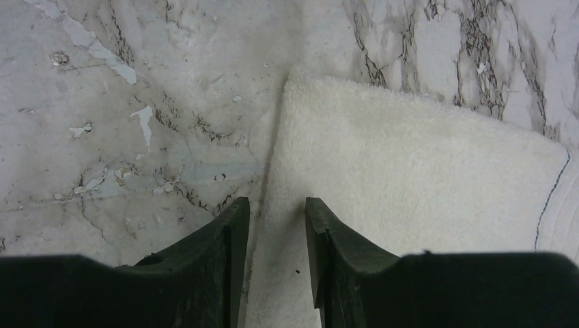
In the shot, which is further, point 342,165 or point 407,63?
point 407,63

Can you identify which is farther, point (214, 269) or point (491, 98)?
point (491, 98)

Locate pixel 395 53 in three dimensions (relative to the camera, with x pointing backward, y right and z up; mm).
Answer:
(-184, 65, 70)

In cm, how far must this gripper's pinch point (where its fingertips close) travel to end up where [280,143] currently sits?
3.0

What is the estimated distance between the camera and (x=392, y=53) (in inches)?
7.19

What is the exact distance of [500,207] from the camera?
0.656 ft

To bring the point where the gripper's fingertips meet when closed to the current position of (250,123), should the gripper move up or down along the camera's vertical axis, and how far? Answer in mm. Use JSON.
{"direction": "up", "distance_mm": 40}

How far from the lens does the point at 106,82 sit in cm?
12.9

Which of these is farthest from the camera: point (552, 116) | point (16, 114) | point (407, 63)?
point (552, 116)

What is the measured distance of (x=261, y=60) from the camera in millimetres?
153

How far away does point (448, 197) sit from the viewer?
0.602ft

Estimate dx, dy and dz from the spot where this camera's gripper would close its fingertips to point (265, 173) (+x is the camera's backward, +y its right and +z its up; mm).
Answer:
(-9, -7, 14)

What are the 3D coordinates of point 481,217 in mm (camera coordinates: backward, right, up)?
(-194, 125, -34)

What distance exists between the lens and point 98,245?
13.1cm

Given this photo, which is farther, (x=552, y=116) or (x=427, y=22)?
(x=552, y=116)

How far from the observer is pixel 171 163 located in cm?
14.1

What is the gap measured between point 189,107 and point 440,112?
0.454 ft

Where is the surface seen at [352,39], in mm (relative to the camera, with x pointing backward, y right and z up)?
(-172, 36, 74)

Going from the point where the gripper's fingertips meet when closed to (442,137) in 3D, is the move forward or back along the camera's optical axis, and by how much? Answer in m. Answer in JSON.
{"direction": "forward", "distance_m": 0.027}

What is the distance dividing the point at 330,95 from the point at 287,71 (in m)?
0.028

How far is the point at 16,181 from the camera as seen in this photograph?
0.120m

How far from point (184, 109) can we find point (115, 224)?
6.1 centimetres

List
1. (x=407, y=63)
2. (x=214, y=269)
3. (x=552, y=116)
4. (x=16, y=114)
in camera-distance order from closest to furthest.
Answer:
(x=214, y=269)
(x=16, y=114)
(x=407, y=63)
(x=552, y=116)

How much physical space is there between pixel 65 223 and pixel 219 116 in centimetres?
8.2

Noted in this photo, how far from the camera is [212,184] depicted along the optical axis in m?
0.148

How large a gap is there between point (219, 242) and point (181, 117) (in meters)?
0.076

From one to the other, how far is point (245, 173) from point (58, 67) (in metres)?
0.092
